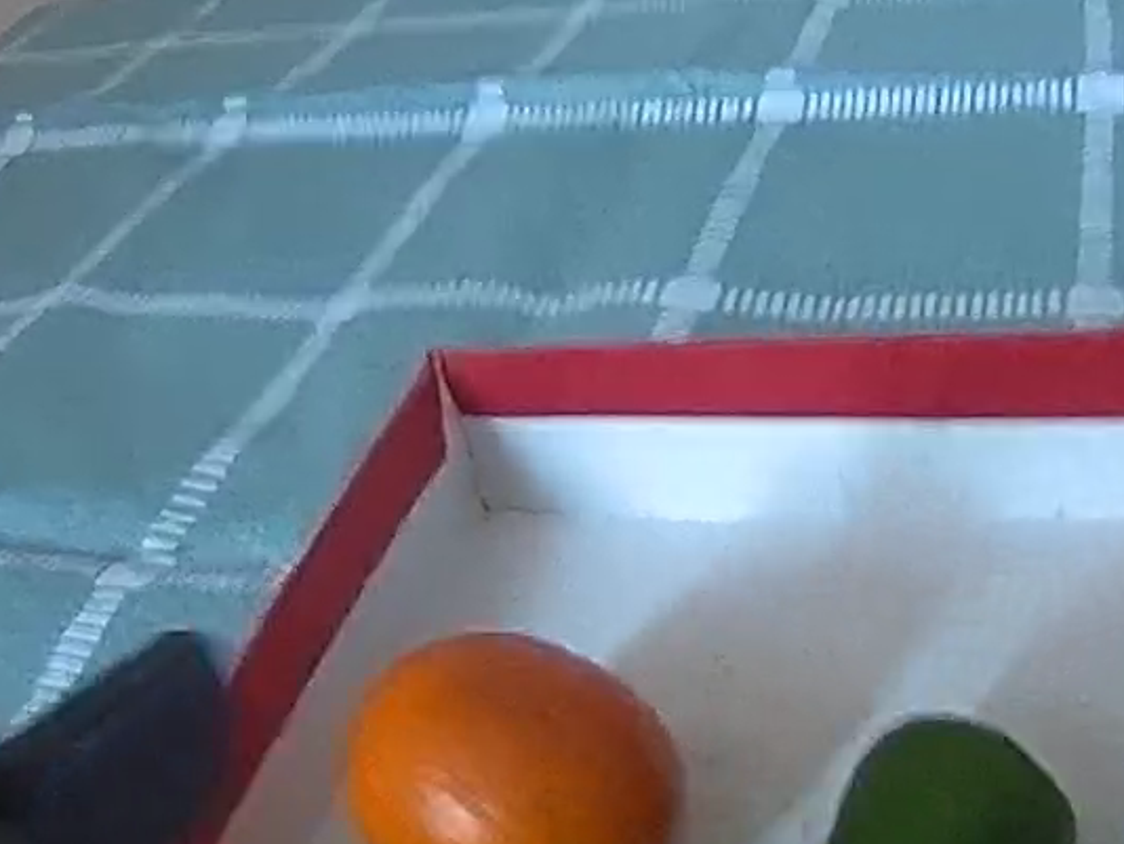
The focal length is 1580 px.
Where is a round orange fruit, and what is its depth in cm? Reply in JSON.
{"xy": [506, 773], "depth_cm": 18.5}
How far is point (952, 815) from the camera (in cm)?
17.7
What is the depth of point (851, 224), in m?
0.382
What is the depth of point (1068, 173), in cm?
39.2
